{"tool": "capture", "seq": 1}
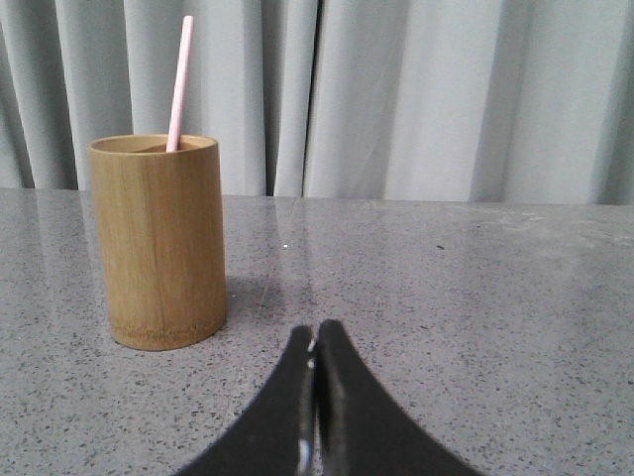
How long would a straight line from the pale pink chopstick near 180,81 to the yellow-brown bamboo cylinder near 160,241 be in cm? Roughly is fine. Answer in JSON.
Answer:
{"answer_cm": 13}
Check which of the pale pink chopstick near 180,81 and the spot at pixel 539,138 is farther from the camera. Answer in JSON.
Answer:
{"answer": "spot at pixel 539,138"}
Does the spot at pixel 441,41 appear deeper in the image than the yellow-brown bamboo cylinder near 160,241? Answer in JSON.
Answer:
{"answer": true}
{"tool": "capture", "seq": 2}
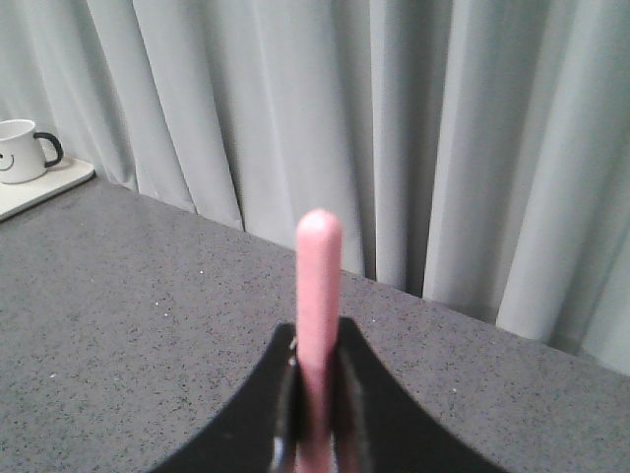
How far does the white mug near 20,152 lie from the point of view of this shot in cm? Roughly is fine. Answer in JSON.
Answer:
{"answer_cm": 83}
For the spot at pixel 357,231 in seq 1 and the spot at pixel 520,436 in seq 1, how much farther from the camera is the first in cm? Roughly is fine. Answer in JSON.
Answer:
{"answer_cm": 30}
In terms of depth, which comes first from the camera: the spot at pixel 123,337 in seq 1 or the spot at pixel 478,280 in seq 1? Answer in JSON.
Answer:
{"answer": "spot at pixel 123,337 in seq 1"}
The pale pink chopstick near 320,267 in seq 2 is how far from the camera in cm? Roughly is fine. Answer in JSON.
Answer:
{"answer_cm": 9}
